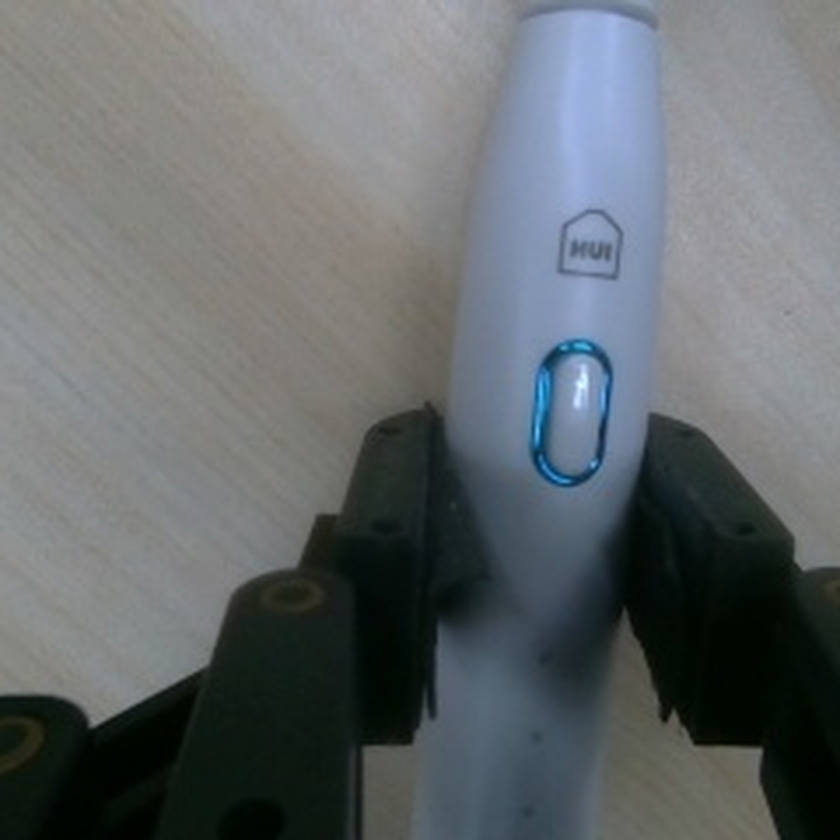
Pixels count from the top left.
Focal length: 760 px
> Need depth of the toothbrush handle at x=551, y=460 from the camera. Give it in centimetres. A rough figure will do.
8 centimetres
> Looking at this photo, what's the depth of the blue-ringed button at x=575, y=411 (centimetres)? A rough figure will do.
8 centimetres
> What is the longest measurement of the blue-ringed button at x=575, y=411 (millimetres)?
16 millimetres
